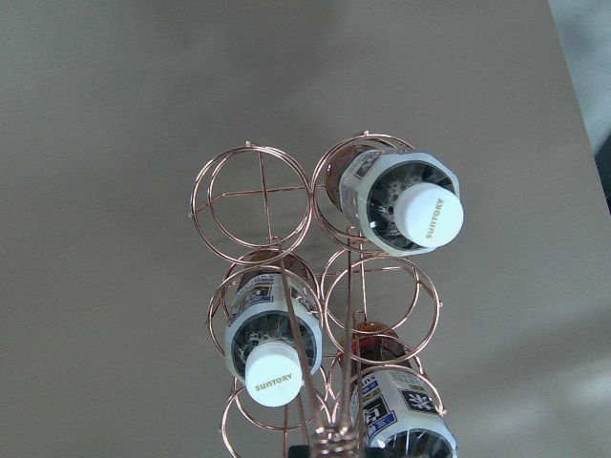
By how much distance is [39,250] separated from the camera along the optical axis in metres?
0.456

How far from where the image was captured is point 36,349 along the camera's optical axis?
468 millimetres

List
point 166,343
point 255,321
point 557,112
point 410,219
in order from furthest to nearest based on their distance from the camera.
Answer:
1. point 166,343
2. point 557,112
3. point 255,321
4. point 410,219

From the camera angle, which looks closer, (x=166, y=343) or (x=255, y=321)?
(x=255, y=321)

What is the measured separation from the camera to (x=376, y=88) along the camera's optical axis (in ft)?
1.385

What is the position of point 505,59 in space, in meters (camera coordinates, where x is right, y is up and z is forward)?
(0.186, 0.161, 0.414)

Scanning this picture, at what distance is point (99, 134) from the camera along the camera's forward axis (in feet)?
1.445

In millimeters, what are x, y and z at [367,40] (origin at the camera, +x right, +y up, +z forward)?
(57, 180, 418)

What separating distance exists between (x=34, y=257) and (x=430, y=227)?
16.35 inches

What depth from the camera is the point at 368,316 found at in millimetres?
448

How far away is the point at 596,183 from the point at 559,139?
55mm

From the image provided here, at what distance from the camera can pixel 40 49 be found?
434 mm

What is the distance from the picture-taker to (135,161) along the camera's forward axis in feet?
1.450

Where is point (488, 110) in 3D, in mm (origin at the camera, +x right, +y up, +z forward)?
(172, 115, 420)

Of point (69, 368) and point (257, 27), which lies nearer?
point (257, 27)

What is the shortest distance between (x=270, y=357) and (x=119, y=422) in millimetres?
328

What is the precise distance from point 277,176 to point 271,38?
13.0cm

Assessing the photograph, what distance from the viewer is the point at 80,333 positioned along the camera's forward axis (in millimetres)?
464

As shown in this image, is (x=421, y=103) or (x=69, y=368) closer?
(x=421, y=103)

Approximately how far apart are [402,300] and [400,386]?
0.134 m

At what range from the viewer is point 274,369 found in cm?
23.5

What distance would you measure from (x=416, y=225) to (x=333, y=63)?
254 millimetres

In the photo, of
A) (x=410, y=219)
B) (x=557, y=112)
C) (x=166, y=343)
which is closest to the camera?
(x=410, y=219)
